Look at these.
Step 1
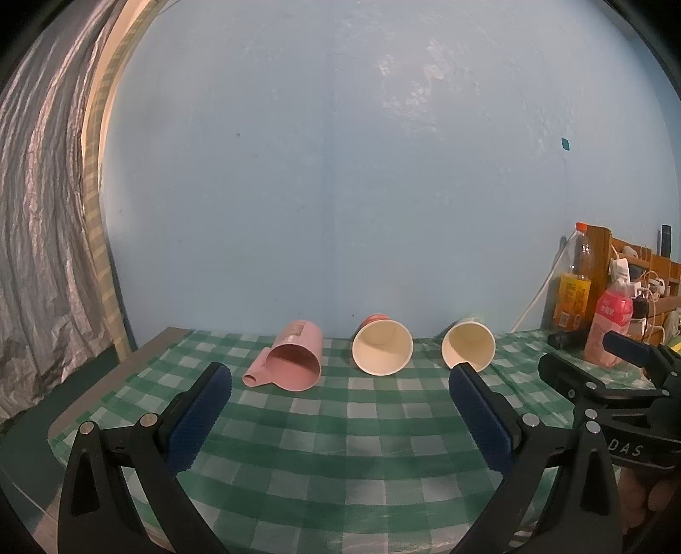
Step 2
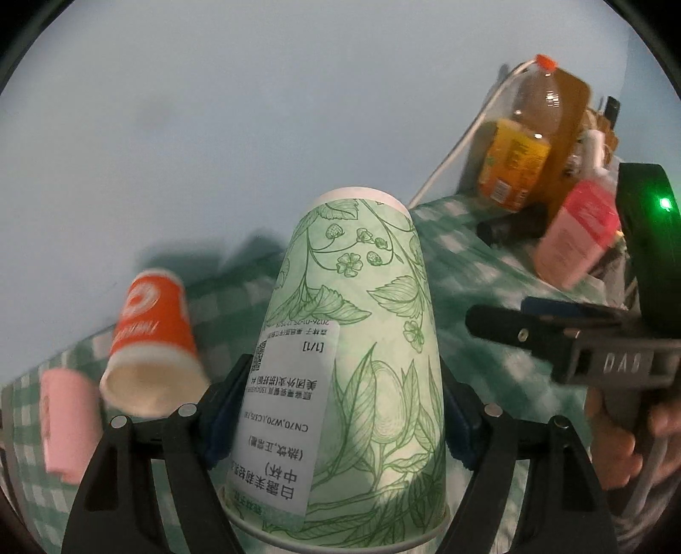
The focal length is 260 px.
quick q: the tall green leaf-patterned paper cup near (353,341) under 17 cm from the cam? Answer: yes
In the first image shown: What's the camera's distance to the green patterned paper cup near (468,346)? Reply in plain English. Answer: Its depth is about 39.1 cm.
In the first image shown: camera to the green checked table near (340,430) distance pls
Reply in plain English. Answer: Approximately 25.9 cm.
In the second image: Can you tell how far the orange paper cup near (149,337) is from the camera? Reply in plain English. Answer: Looks like 13.5 cm.
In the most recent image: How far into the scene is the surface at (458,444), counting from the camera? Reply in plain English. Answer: Close to 6.8 cm.
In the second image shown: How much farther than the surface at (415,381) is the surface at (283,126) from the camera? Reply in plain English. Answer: Just about 10.9 cm.
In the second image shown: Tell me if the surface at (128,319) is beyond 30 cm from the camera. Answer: no
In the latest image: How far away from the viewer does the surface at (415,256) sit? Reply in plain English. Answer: 10.4 cm or so.
